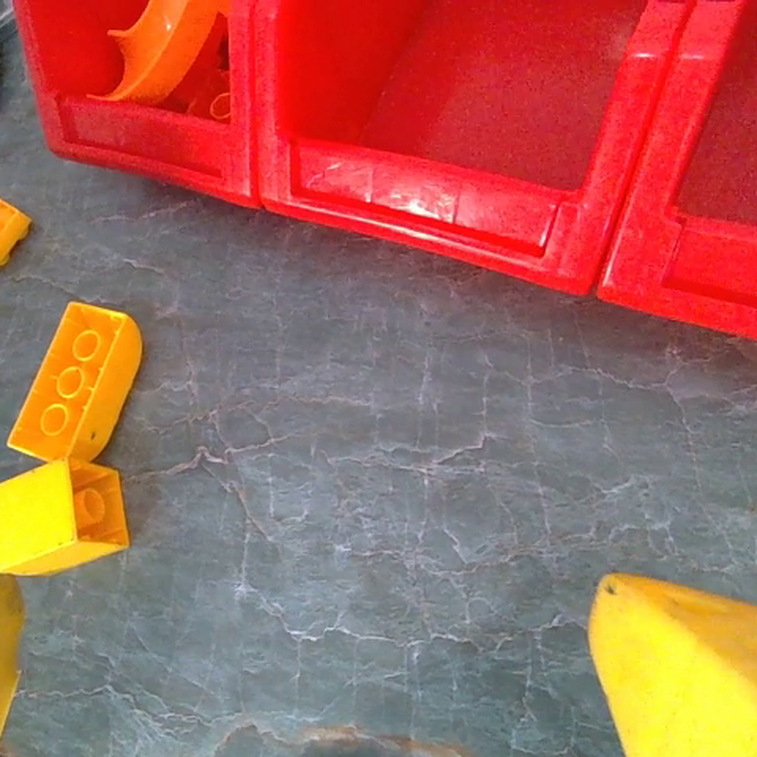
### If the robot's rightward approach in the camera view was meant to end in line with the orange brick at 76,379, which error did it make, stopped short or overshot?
overshot

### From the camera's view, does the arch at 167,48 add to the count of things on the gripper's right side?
no

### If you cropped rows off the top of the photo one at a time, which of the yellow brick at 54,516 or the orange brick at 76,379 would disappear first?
the orange brick

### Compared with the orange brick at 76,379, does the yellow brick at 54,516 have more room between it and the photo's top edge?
yes

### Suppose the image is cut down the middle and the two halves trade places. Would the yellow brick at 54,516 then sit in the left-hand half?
no

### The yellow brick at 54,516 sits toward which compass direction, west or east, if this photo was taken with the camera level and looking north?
west

